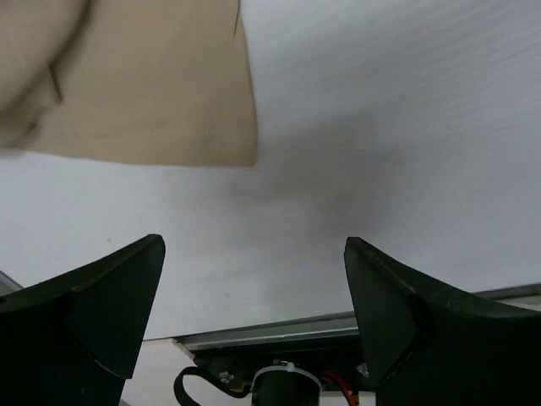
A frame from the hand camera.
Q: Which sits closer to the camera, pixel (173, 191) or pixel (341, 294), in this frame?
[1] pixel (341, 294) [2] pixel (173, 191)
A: [2]
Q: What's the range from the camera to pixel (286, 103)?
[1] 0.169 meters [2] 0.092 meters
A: [1]
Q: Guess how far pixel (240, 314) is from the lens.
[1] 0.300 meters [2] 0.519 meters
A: [1]
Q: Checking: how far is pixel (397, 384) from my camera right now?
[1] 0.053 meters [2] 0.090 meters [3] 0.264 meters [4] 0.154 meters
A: [2]
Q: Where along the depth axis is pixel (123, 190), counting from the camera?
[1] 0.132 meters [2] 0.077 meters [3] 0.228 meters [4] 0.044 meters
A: [3]
